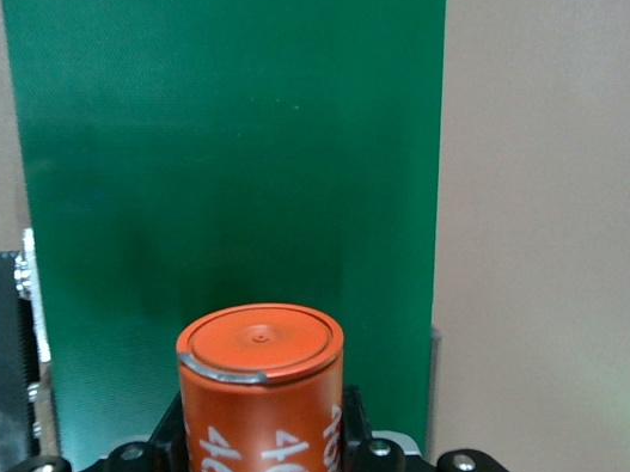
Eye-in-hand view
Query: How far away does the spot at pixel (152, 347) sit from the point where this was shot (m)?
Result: 0.165
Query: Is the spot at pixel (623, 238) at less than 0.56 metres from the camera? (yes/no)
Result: Yes.
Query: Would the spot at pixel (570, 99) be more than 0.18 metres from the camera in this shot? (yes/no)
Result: Yes.
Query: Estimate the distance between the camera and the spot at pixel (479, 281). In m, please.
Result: 0.296
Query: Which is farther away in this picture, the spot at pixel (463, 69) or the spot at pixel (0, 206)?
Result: spot at pixel (463, 69)
